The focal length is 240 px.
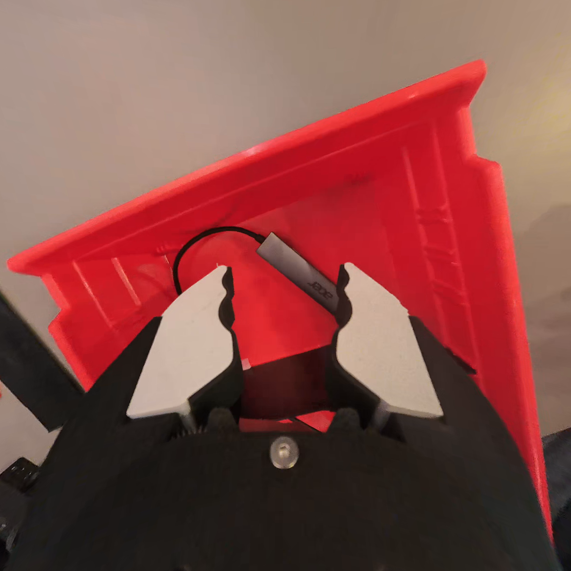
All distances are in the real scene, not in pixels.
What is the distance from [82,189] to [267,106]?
0.559 feet

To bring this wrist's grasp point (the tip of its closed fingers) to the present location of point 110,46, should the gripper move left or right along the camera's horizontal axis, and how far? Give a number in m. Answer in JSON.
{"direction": "left", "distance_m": 0.130}

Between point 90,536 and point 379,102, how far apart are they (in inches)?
5.32

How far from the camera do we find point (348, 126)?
9.1 cm

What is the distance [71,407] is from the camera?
27.4 cm

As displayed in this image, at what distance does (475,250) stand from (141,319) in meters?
0.202

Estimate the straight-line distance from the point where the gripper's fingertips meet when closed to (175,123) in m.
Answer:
0.151

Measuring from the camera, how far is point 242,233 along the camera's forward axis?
200 mm

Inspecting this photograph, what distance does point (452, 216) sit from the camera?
0.385 feet

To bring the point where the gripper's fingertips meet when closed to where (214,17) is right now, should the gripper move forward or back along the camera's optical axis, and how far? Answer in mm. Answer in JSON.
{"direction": "forward", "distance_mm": 26}

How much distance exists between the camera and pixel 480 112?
172 millimetres

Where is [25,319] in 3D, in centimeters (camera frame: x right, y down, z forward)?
(-27.4, 3.6, 25.3)

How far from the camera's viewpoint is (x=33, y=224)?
0.710ft

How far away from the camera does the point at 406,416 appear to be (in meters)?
0.059

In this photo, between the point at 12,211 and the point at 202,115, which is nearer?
the point at 202,115

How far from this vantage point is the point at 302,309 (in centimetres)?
21.4

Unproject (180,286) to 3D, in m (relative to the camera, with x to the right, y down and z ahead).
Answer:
(-0.089, 0.001, 0.203)

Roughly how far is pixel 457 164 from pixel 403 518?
124 mm

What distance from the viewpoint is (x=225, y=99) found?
0.181 m

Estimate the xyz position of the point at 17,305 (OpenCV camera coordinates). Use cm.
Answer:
(-27.8, 2.1, 24.9)

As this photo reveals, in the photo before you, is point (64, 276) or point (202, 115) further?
point (202, 115)

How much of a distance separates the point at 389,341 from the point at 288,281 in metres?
0.135

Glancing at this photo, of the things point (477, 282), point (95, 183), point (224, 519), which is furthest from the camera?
point (95, 183)

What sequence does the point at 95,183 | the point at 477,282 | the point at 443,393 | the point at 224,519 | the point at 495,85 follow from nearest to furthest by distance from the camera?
the point at 224,519 < the point at 443,393 < the point at 477,282 < the point at 495,85 < the point at 95,183

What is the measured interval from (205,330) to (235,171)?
6.6cm

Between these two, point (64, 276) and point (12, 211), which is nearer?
point (64, 276)

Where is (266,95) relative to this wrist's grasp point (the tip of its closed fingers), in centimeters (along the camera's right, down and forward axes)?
(-1.4, -13.1, 3.6)
